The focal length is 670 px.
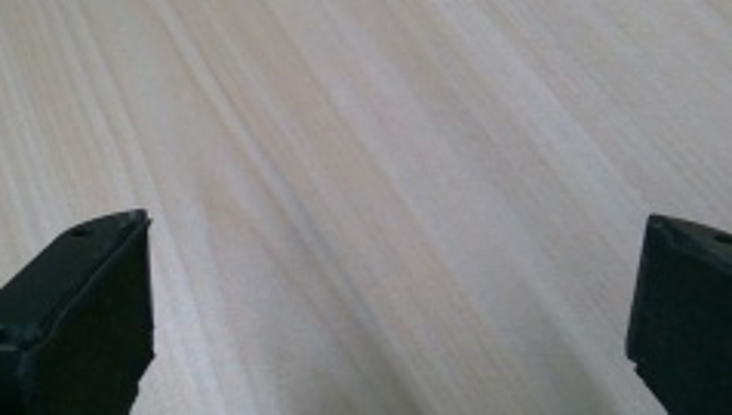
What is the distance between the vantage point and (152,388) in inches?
5.50

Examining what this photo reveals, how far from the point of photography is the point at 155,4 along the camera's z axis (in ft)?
0.61

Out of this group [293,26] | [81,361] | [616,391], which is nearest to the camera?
[81,361]

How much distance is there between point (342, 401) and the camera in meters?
0.13

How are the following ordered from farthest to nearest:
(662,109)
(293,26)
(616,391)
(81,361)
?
(293,26), (662,109), (616,391), (81,361)

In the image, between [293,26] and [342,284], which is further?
[293,26]

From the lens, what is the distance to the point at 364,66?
163 millimetres

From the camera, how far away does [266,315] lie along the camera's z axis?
0.466 feet

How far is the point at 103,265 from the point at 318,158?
0.08 m

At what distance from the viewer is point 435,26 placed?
0.16m

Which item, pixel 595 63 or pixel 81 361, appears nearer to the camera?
pixel 81 361

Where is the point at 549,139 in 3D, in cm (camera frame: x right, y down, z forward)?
(3.9, -1.5, 14.6)

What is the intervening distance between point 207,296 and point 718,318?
10.1cm

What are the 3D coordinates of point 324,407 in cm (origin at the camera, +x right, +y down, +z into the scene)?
(-0.8, 3.9, 13.2)

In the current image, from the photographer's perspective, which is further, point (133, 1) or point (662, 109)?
point (133, 1)

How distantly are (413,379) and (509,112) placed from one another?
0.205ft

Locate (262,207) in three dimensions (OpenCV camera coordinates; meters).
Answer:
(-0.024, 0.000, 0.152)

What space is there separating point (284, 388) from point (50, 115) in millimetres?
101

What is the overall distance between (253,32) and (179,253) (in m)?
0.06

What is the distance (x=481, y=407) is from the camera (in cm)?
12.7

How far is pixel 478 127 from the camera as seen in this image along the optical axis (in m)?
0.15

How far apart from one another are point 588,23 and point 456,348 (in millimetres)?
81

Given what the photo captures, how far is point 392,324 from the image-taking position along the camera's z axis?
0.14 meters
